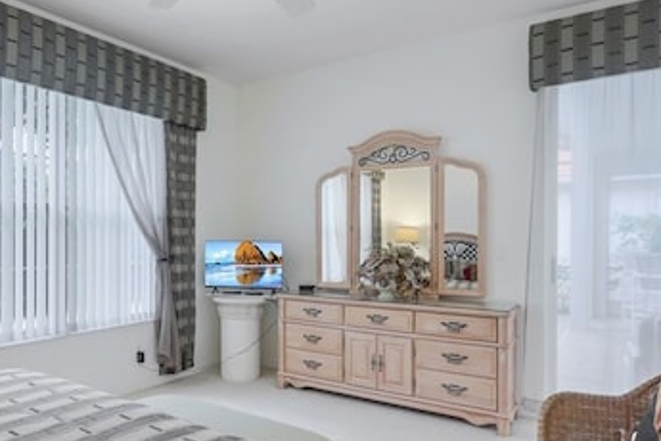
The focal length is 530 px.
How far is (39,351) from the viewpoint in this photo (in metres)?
3.21

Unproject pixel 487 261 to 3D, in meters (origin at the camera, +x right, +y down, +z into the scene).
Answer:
(1.08, 0.30, 4.00)

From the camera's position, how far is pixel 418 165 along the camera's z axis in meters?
4.22

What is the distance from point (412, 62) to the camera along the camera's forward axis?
4266 mm

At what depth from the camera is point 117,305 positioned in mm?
3855

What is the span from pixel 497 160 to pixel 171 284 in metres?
2.63

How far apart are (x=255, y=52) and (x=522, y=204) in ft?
7.42

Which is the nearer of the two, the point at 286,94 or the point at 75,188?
the point at 75,188

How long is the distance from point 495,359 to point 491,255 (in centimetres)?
81

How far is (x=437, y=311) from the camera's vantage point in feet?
12.0

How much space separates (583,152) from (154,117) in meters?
3.04

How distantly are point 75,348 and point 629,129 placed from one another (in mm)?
3857

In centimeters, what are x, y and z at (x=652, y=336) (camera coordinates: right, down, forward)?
(188, 70, 348)

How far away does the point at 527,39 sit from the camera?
3901mm

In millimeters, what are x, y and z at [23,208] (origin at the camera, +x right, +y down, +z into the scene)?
(-2011, -83, 3213)

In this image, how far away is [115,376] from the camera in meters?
3.74

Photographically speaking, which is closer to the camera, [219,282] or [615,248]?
[615,248]

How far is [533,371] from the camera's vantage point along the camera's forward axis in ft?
12.5

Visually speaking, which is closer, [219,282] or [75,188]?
[75,188]

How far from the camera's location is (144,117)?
404 cm

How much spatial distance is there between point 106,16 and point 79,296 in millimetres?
1924
